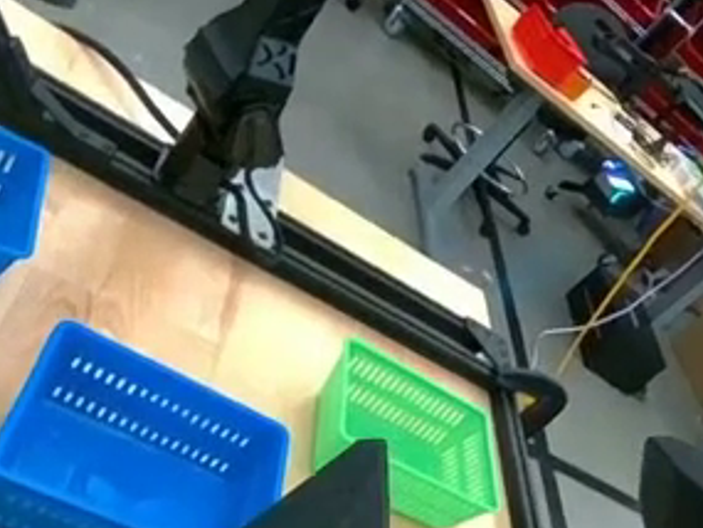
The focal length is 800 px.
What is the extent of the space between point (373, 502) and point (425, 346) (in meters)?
0.683

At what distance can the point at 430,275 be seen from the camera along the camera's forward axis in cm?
88.4

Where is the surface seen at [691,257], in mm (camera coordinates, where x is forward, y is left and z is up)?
(2987, -1322, 24)

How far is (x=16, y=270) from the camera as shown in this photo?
546 millimetres

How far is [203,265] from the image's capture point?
2.186ft

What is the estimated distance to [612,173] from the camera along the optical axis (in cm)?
395.4

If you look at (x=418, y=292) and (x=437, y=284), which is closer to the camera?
(x=418, y=292)

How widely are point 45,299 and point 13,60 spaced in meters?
0.190

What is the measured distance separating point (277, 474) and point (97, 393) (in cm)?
11.7

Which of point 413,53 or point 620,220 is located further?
point 413,53

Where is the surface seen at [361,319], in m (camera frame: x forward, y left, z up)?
(0.741, -0.011, -0.053)

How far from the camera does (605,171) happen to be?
13.090 ft

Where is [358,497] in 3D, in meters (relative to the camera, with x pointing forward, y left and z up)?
(0.083, -0.001, -0.025)

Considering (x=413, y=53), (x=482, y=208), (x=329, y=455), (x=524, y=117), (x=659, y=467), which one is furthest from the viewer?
(x=413, y=53)

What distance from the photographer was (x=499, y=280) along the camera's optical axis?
9.607ft

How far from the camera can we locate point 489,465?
2.027 feet

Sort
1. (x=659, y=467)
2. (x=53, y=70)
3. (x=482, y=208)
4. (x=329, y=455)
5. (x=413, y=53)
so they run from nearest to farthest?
(x=659, y=467) < (x=329, y=455) < (x=53, y=70) < (x=482, y=208) < (x=413, y=53)

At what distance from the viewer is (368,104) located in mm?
3390

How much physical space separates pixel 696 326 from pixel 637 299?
0.546m

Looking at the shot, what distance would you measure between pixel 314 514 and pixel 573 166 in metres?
4.523

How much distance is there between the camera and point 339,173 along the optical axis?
279.6cm

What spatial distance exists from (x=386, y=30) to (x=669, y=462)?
14.133 ft

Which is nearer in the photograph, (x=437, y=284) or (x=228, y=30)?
(x=228, y=30)
